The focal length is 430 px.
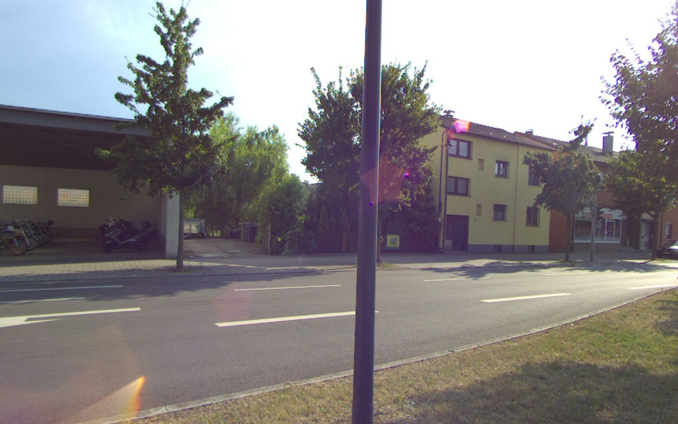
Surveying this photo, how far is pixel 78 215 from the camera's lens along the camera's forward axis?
3203 cm

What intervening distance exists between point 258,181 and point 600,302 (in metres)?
22.2

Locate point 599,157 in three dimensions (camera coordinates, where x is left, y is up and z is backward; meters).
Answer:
(-20.05, 4.00, -33.70)

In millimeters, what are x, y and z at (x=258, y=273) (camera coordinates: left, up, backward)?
(2565, -1871, -13608)

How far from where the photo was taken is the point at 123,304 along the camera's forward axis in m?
7.75

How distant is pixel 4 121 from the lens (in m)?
17.5

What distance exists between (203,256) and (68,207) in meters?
21.1

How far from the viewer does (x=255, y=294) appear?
356 inches

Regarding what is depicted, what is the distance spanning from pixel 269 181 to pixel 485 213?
45.5 feet

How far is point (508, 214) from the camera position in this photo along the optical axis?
1143 inches

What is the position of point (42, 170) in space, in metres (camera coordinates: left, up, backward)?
(21.63, 2.85, -31.07)

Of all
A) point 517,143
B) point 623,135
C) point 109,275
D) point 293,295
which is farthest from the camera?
point 517,143

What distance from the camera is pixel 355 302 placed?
8426 mm

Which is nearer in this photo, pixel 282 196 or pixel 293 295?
pixel 293 295

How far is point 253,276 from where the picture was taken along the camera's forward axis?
12650mm

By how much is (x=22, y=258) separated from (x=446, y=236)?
21047 mm

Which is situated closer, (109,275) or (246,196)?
(109,275)

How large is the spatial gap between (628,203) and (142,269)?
3172 centimetres

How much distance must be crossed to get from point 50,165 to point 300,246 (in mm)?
22340

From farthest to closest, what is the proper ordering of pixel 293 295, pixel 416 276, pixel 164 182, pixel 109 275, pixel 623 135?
pixel 164 182, pixel 416 276, pixel 109 275, pixel 293 295, pixel 623 135

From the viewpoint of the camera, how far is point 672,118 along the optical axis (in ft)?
21.7

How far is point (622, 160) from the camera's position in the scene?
25.4 feet

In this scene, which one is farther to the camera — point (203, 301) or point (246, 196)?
point (246, 196)
